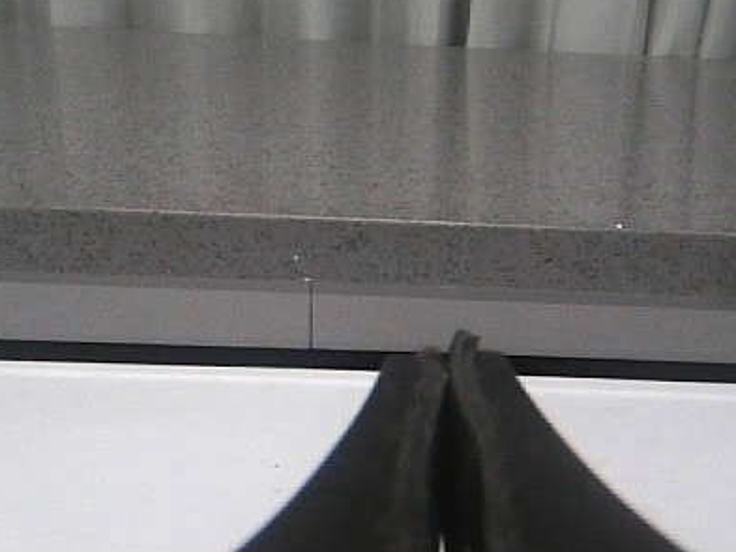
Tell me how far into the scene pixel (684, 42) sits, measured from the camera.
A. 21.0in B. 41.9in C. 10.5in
B
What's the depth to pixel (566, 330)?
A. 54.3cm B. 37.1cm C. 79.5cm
A
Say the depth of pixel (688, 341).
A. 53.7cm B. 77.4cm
A
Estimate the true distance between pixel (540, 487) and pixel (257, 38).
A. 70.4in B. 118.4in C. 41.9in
C
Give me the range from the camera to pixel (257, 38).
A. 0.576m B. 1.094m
B
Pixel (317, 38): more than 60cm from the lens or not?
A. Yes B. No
A
